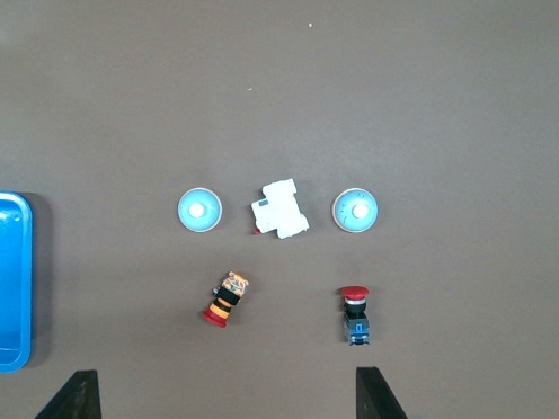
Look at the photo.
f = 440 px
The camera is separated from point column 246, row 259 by 645 mm.
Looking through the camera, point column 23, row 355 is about 603 mm away.
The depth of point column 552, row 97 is 655 mm.
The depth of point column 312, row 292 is 649 mm.
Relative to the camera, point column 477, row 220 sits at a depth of 655 mm.
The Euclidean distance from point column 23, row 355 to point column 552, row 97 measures 856 mm.
